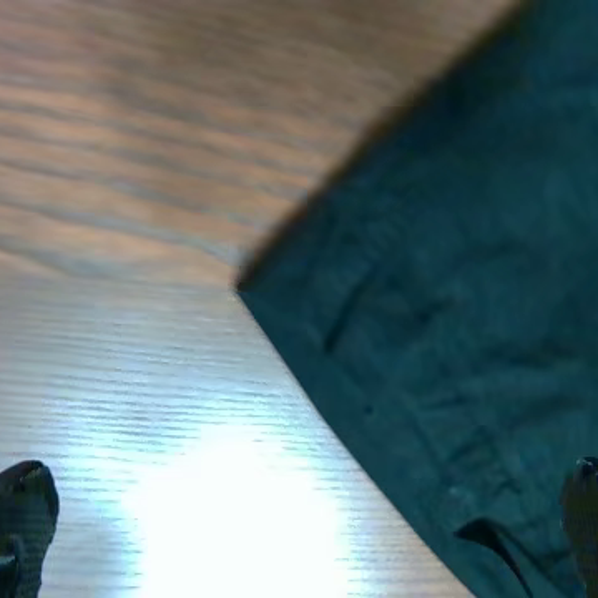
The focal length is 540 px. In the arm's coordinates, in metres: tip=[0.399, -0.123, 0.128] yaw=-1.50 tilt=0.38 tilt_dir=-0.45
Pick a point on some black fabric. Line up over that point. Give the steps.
Black fabric: pixel (542, 298)
Going straight down, the gripper lands at: (247, 339)
Gap right in the image ≈ 0.135 m
Gap up in the image ≈ 0.017 m
Image right, in the arm's axes = (cos(yaw), sin(yaw)) = (cos(-1.50), sin(-1.50)) = (0.071, -0.997)
Image up, in the arm's axes = (-sin(yaw), cos(yaw)) = (0.997, 0.071)
Move = gap right × image right + gap up × image up = 0.135 × (0.071, -0.997) + 0.017 × (0.997, 0.071) = (0.027, -0.133) m
New position = tip + move = (0.399, -0.123) + (0.027, -0.133) = (0.426, -0.256) m
Distance to move = √(0.027² + (-0.133)²) = 0.136 m
Lined up before the move (within 0.02 m)? 0.136 ≥ 0.02, so no
